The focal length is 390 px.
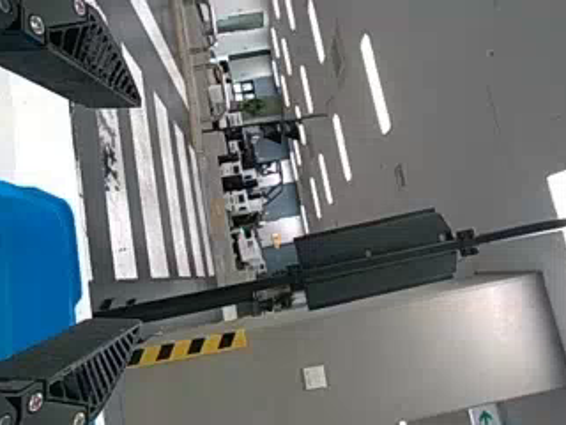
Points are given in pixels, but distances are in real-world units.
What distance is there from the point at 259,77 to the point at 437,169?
5552 mm

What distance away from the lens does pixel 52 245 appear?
44.3 cm

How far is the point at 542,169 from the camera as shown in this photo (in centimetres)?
226.5

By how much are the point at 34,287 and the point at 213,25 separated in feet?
27.34

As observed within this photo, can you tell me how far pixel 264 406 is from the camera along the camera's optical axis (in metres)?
2.28

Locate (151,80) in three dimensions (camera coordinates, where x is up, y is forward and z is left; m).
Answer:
(1.562, 4.515, 1.559)

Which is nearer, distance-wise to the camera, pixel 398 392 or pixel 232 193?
pixel 398 392

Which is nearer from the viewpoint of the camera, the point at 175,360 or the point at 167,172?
the point at 175,360

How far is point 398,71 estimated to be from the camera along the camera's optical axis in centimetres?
406.7

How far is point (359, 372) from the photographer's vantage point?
7.579 feet

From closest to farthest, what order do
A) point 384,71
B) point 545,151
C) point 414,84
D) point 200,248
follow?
1. point 545,151
2. point 414,84
3. point 384,71
4. point 200,248

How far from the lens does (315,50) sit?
7.14 metres

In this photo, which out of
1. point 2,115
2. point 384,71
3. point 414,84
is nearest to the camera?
point 2,115

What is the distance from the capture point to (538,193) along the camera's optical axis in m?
2.33

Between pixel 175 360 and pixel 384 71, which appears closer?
pixel 175 360

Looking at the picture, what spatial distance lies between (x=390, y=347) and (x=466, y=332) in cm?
47.8

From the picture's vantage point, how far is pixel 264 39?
821.7 cm

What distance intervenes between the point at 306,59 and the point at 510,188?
554.5 centimetres

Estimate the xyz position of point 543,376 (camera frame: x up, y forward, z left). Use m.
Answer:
(-0.988, 2.310, -1.573)

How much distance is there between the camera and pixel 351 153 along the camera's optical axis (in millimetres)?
6700

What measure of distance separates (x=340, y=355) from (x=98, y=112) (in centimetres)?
234.2

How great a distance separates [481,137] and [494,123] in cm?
18.2

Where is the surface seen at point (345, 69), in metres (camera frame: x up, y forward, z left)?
(2.242, 6.026, -0.988)
